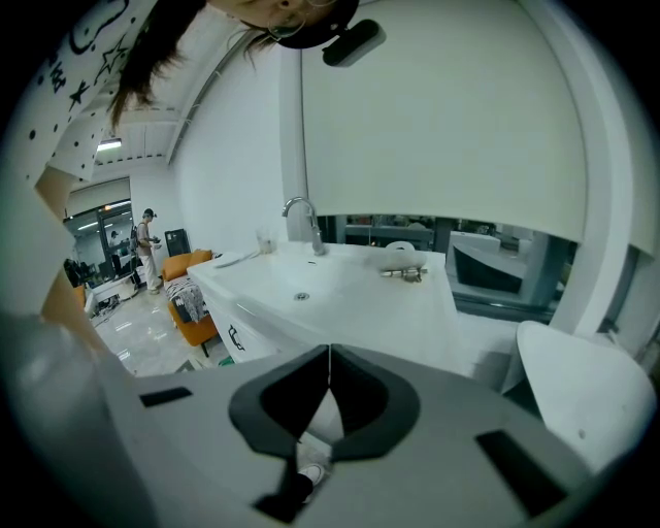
1. depth of the spot at pixel x=414, y=290
(in centimetres)
38.4
2. From this vantage point, how far off is the spot at pixel x=443, y=314 (centimetres)?
26.1
3. Estimate depth: the spot at pixel x=398, y=340. (in centimetres)
22.4
4. Which is farther from the spot the photo was taken from, the spot at pixel x=254, y=173 or the spot at pixel x=243, y=271?
spot at pixel x=254, y=173
